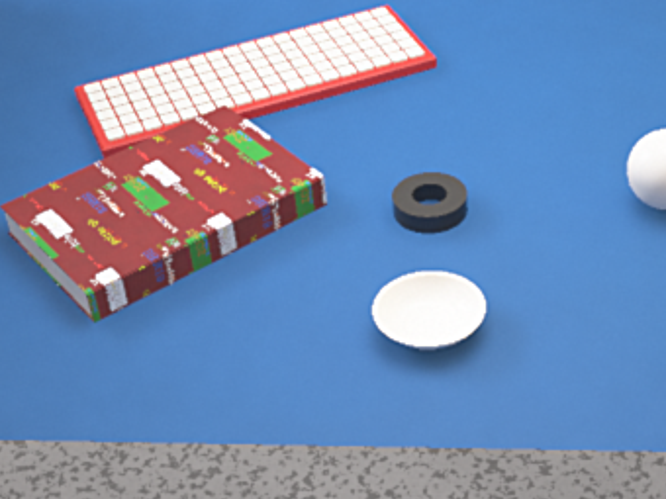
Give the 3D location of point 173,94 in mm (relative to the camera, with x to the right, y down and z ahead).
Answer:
(-163, -158, 1389)

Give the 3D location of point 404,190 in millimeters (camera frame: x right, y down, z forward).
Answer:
(65, -53, 1221)

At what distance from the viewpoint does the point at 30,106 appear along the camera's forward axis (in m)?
1.43

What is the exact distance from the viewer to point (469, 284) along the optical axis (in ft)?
3.63

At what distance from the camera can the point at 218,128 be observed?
4.282 feet

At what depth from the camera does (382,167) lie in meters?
1.29

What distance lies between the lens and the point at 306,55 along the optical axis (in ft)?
4.69

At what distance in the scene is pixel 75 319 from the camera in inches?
45.28

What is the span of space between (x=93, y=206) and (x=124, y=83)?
0.23 meters

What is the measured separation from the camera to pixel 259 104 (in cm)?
136.6

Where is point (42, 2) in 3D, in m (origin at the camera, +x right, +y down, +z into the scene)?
(-0.343, -0.291, 1.609)

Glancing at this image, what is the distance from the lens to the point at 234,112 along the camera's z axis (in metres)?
1.32

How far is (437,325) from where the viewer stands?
1097 millimetres
